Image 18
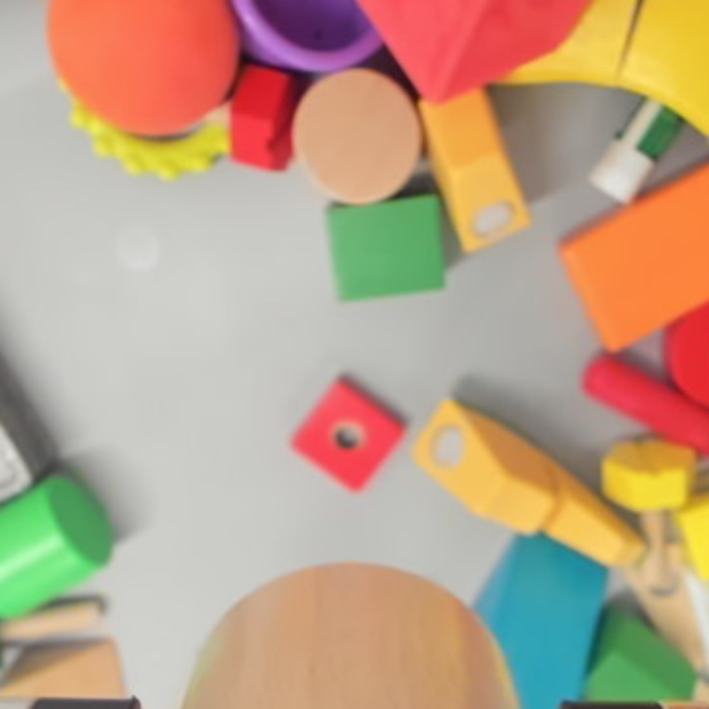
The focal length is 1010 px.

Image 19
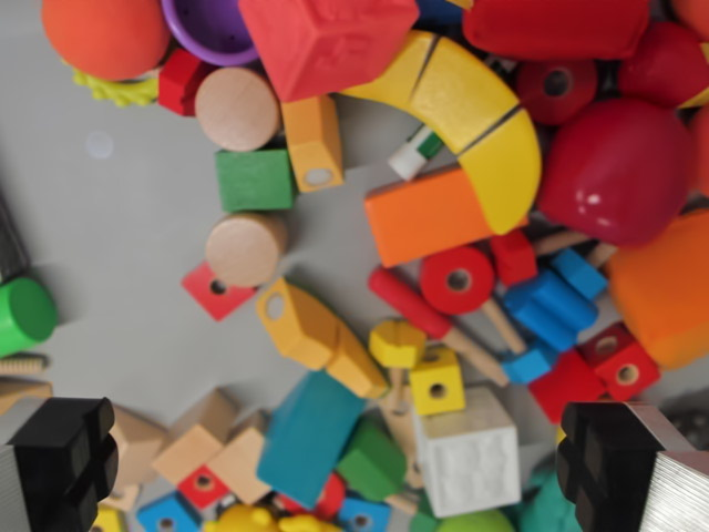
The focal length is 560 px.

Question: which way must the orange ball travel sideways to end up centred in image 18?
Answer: right

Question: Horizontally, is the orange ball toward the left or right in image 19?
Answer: left

